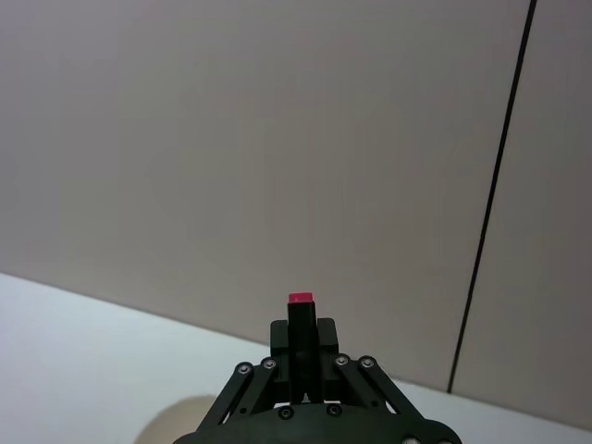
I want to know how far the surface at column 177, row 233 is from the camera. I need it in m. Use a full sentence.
The photo places the surface at column 177, row 233 at a depth of 0.483 m.
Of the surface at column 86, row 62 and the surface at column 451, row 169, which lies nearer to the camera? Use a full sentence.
Of the surface at column 86, row 62 and the surface at column 451, row 169, the camera is closer to the surface at column 451, row 169.
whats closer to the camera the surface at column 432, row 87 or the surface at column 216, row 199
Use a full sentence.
In this photo, of the surface at column 432, row 87 and the surface at column 216, row 199, the one closer to the camera is the surface at column 432, row 87.
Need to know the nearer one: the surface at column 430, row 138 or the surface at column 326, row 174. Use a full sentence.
In the depth comparison of the surface at column 430, row 138 and the surface at column 326, row 174, the closer one is the surface at column 430, row 138.
